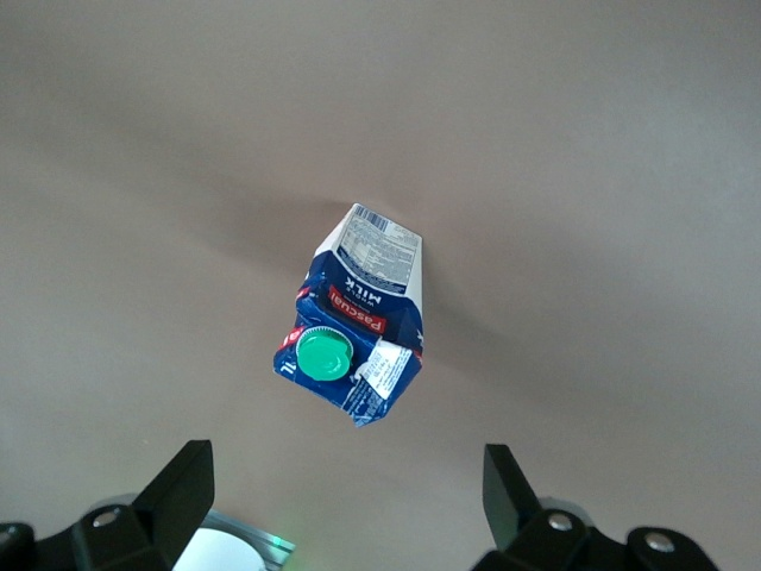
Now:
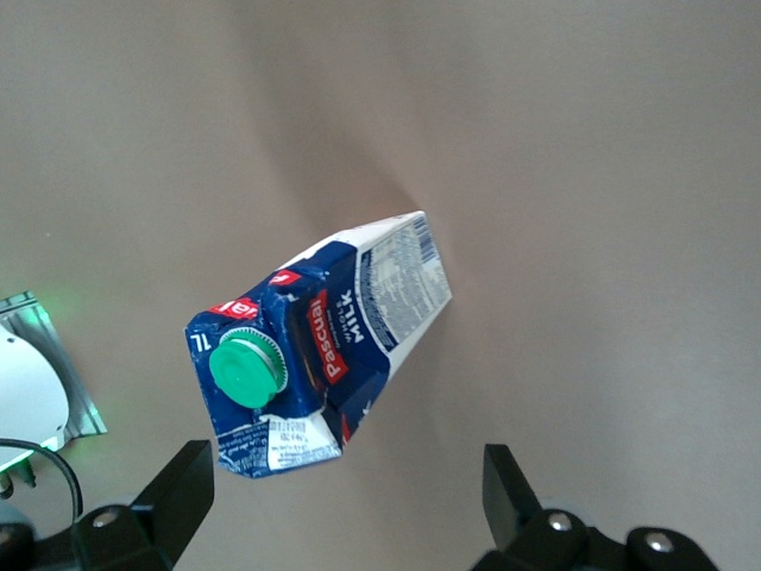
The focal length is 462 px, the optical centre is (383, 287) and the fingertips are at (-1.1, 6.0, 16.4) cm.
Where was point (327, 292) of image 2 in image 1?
[334, 285]
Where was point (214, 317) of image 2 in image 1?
[284, 349]
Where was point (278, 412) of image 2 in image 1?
[360, 361]
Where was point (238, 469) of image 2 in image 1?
[370, 417]
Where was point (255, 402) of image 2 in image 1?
[344, 367]
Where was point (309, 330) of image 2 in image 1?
[342, 312]
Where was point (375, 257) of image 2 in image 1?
[347, 248]
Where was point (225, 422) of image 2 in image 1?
[339, 397]
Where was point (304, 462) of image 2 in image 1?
[398, 375]
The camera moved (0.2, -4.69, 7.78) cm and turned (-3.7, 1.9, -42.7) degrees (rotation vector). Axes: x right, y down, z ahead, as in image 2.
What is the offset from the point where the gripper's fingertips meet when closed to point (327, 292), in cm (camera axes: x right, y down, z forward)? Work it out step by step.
In image 1: (334, 285)
Lens distortion: small
With the camera's turn undone = (334, 285) rotated by (3.7, -1.9, 42.7) degrees = (345, 219)
Parallax in y = 219 − 292 = -73 px
Pixels from centre = 219 − 287 = -68 px
Depth = (focal length × move down − pixels from centre × move ahead) ÷ parallax = (462 × (-4.69) − (-68) × 7.78) ÷ (-73) = (-2166.78 − (-529.04)) ÷ (-73) = -1637.74 ÷ (-73) = 22.4 cm
Right of the camera = (x − centre x) × depth ÷ focal length = (327 − 383) × 22.4 ÷ 462 = -2.7 cm
Down from the camera = (y − centre y) × depth ÷ focal length = (292 − 287) × 22.4 ÷ 462 = 0.2 cm
Offset = (right, down, depth) − fingertips = (-2.7, 0.2, 22.4) − (-1.1, 6.0, 16.4) = (-1.6, -5.8, 6.0) cm
If I closed now, would that point be between the fingertips? no
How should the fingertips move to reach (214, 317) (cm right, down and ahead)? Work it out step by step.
In image 1: (284, 349)
Lens distortion: small
With the camera's turn undone = (284, 349) rotated by (3.7, -1.9, 42.7) degrees = (264, 232)
Parallax in y = 232 − 317 = -85 px
Pixels from centre = 232 − 287 = -55 px
Depth = (focal length × move down − pixels from centre × move ahead) ÷ parallax = (462 × (-4.69) − (-55) × 7.78) ÷ (-85) = (-2166.78 − (-427.9)) ÷ (-85) = -1738.88 ÷ (-85) = 20.5 cm
Right of the camera = (x − centre x) × depth ÷ focal length = (214 − 383) × 20.5 ÷ 462 = -7.5 cm
Down from the camera = (y − centre y) × depth ÷ focal length = (317 − 287) × 20.5 ÷ 462 = 1.3 cm
Offset = (right, down, depth) − fingertips = (-7.5, 1.3, 20.5) − (-1.1, 6.0, 16.4) = (-6.4, -4.7, 4.1) cm
If I closed now, would that point be between the fingertips? no
